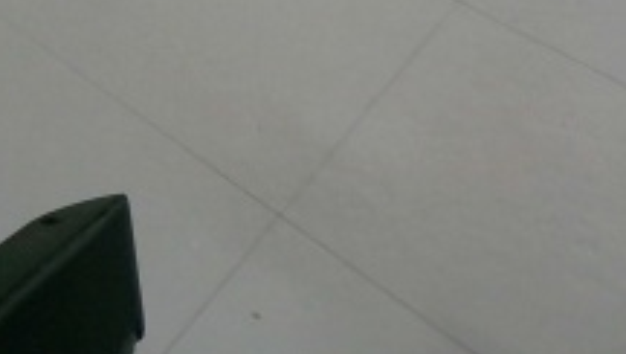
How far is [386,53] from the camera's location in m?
0.205

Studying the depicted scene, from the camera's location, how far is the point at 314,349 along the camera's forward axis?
0.171 m

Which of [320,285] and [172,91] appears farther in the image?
[172,91]

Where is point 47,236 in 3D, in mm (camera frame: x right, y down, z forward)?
(-32, 7, 81)

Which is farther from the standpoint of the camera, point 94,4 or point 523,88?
point 94,4

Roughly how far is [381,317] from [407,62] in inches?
3.24

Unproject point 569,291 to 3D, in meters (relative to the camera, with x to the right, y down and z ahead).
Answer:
(0.069, 0.031, 0.162)

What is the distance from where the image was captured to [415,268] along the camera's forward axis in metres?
0.174

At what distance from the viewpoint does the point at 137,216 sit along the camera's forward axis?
0.198 m

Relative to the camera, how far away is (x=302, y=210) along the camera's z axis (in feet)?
0.617

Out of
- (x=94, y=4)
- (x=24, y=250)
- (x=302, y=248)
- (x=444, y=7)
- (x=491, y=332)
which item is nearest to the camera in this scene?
(x=24, y=250)

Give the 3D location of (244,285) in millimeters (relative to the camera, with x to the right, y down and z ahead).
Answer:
(-19, 31, 182)

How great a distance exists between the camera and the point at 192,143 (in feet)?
0.673

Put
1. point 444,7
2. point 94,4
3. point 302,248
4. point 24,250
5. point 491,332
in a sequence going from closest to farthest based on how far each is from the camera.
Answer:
1. point 24,250
2. point 491,332
3. point 302,248
4. point 444,7
5. point 94,4

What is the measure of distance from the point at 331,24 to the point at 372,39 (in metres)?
0.015

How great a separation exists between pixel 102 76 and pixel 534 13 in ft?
0.480

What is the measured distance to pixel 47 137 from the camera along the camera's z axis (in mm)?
217

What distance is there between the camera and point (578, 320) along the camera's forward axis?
15.9cm

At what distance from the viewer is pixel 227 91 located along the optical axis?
21.1cm

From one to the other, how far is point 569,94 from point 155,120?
132 mm

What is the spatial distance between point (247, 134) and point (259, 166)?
0.040ft

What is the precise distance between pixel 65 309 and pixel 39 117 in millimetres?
163

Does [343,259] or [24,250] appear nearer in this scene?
[24,250]
